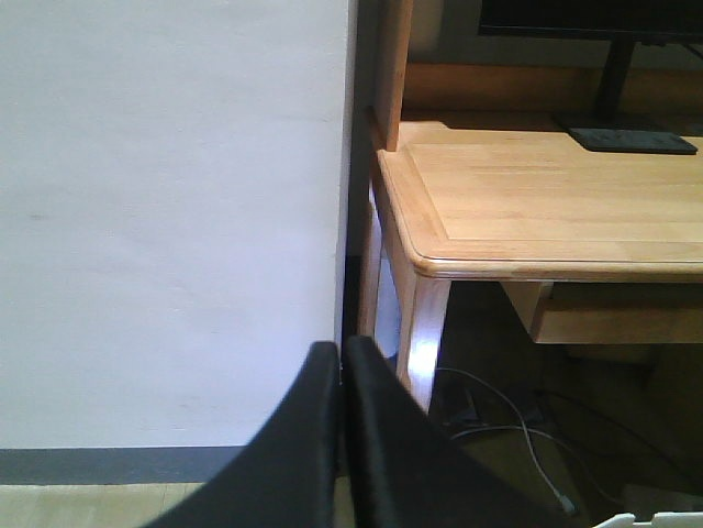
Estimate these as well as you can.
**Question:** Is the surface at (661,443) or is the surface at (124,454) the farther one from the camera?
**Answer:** Of the two, the surface at (661,443) and the surface at (124,454), the farther is the surface at (661,443).

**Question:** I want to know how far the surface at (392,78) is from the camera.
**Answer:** Relative to the camera, the surface at (392,78) sits at a depth of 29.2 inches.

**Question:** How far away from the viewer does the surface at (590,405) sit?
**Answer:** The depth of the surface at (590,405) is 54.4 inches.

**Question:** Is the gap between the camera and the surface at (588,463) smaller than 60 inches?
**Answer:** yes

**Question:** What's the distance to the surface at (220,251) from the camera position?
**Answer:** In camera coordinates, the surface at (220,251) has a depth of 33.6 inches.

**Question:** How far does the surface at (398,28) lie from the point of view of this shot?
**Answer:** The camera sees the surface at (398,28) at a depth of 28.0 inches.

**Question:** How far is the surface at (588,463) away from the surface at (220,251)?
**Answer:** A string stretched from the surface at (588,463) to the surface at (220,251) would measure 37.9 inches.

